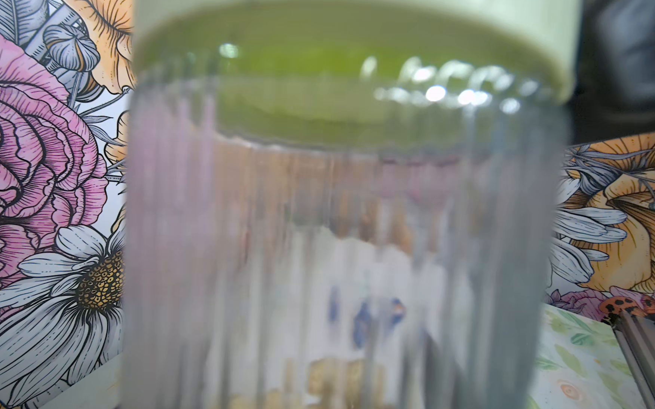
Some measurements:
From where the picture was taken, the wallpaper at (41, 141) is about 0.30 m away.
Of the point at (75, 59) and the point at (350, 333), the one farther from the camera is the point at (75, 59).
The camera is separated from the point at (90, 211) by 0.35 m.
From where the picture was taken, the point at (117, 2) is about 0.34 m away.
The depth at the point at (587, 148) is 0.51 m.
